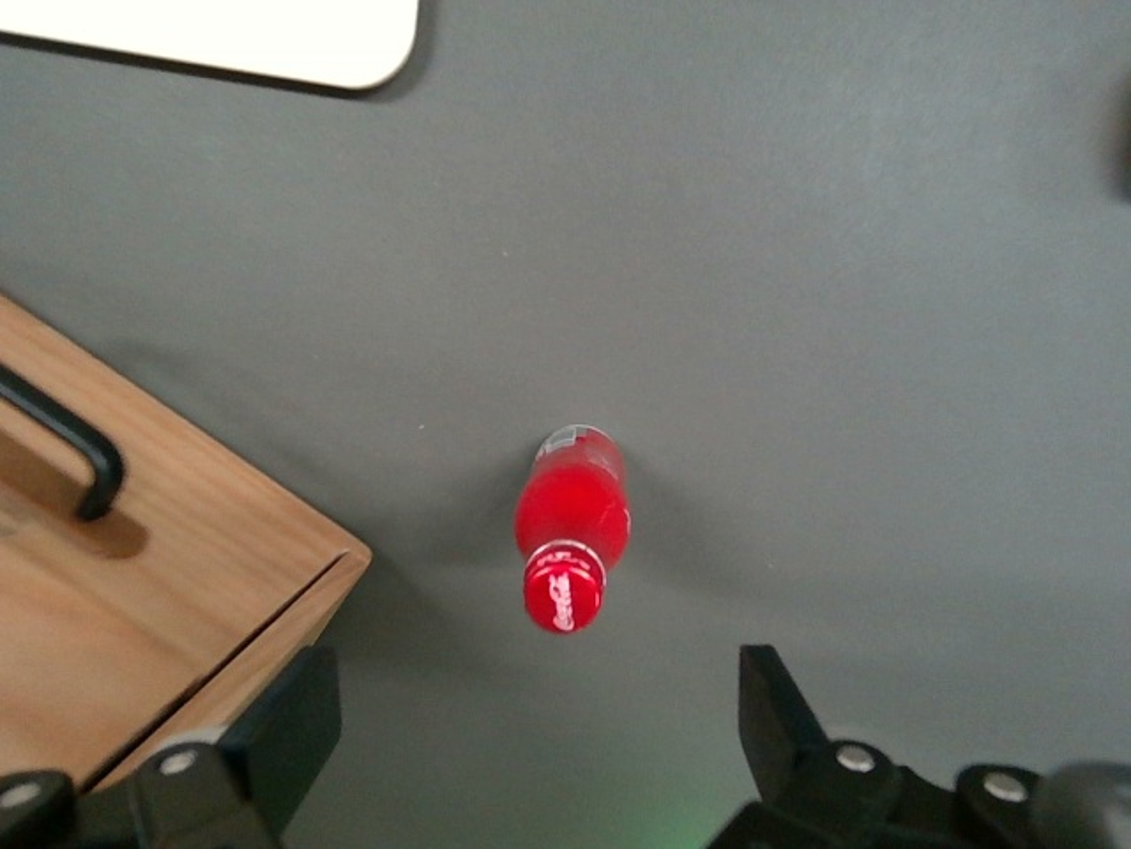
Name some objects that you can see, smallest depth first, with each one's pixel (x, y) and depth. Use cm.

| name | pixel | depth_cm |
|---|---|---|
| wooden box | [151, 619] | 26.0 |
| red bottle | [573, 517] | 27.3 |

